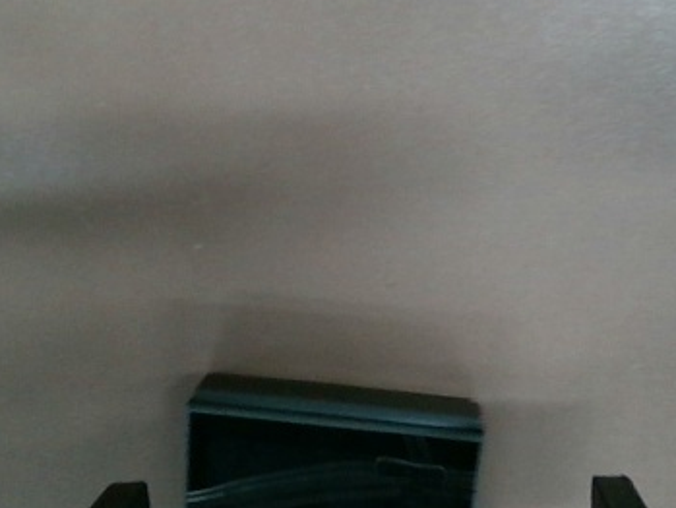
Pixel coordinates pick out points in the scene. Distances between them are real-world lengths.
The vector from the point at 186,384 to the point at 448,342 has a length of 6.8 centimetres.
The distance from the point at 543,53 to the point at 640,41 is 2.3 centimetres.
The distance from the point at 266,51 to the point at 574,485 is 13.4 centimetres.
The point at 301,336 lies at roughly 19.2 centimetres from the camera.
